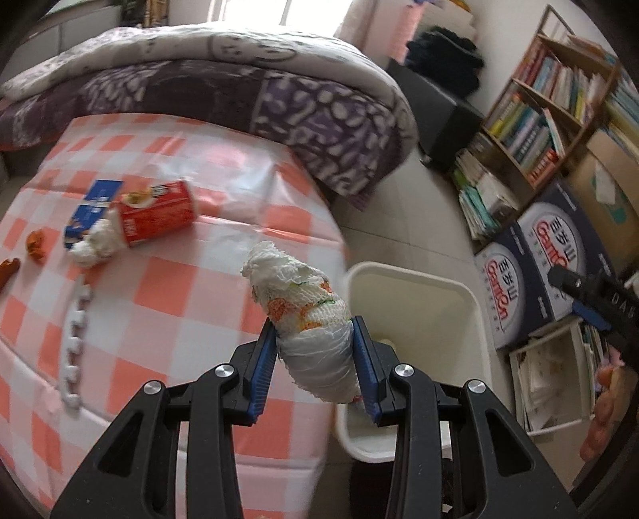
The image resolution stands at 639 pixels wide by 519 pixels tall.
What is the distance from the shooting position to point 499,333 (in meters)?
0.624

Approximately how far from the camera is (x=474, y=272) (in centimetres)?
78.5

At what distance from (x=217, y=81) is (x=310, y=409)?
553mm

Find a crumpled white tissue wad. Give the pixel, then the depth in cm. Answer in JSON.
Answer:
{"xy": [308, 315], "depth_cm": 10.4}

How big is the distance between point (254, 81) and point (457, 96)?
1268mm

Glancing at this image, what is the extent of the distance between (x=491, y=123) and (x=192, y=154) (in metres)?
1.185

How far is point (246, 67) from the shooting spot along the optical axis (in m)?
0.375

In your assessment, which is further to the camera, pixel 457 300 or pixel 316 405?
pixel 457 300

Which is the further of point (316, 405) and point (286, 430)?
point (316, 405)

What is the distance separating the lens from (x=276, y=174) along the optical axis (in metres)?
0.353

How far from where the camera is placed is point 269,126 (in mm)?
421

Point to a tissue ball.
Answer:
(96, 244)

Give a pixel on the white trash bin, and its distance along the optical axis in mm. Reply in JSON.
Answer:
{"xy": [471, 304], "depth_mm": 322}

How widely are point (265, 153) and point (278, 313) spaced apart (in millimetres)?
345

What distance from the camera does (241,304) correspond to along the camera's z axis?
0.760 feet

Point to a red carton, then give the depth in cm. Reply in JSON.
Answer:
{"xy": [160, 216], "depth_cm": 21.7}

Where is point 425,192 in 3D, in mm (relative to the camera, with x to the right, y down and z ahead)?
(489, -318, 972)

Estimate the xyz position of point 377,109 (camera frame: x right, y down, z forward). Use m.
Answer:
(0.129, -0.320, 0.424)

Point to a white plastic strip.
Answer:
[76,339]

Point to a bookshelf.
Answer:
[551,108]

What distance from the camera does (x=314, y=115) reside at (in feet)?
1.336

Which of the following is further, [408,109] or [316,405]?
[408,109]

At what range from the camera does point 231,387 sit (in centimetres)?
7.0
